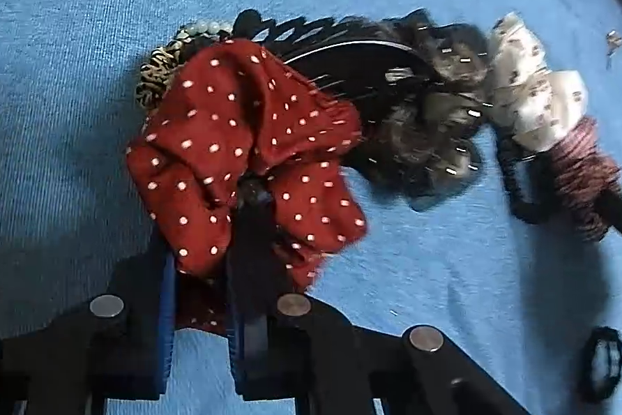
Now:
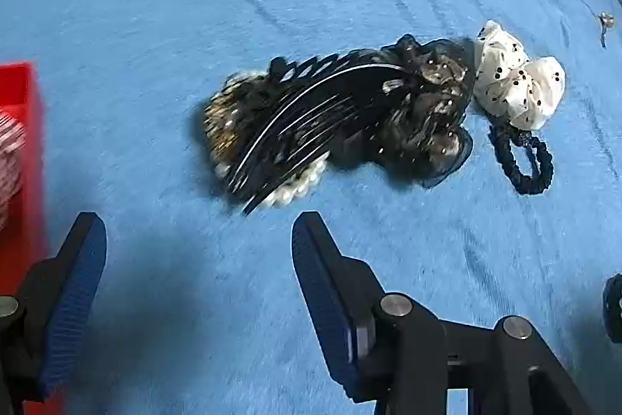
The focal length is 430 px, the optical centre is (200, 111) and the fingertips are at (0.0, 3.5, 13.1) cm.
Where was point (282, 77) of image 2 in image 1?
[253, 37]
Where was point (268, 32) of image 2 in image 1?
out of view
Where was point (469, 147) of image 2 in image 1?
[479, 168]
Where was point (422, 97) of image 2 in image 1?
[436, 97]
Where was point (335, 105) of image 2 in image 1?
[323, 88]
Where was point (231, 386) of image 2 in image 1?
out of view
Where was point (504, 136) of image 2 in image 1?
[505, 152]
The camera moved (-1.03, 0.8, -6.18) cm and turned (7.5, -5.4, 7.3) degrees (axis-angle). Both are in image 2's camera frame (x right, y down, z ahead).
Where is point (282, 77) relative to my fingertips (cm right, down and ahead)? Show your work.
Same point in image 1: (253, 37)
Lens distortion: small
With the camera's turn undone = (253, 37) rotated by (-7.5, 5.4, -7.3) degrees = (287, 85)
Disparity in y = 85 - 77 = 8 px, too small to triangulate
Depth ~ 22.4 cm
Right of the camera = (x - centre x) * depth / focal length = (282 - 200) * 22.4 / 430 = 4.3 cm
Down from the camera = (y - centre y) * depth / focal length = (77 - 111) * 22.4 / 430 = -1.8 cm
Offset = (right, down, depth) - fingertips = (4.3, -1.8, 22.4) - (0.0, 3.5, 13.1) = (4.3, -5.3, 9.3) cm
Would closing now pinch that exact spot? no
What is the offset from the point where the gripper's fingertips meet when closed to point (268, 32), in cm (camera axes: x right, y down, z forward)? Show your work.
Same point in image 1: out of view, so can't triangulate
Depth ~ 28.6 cm
Right of the camera ~ 4.6 cm
Down from the camera ~ -5.4 cm
Offset = (right, down, depth) - fingertips = (4.6, -5.4, 28.6) - (0.0, 3.5, 13.1) = (4.6, -8.9, 15.5) cm
Would closing now pinch that exact spot? no
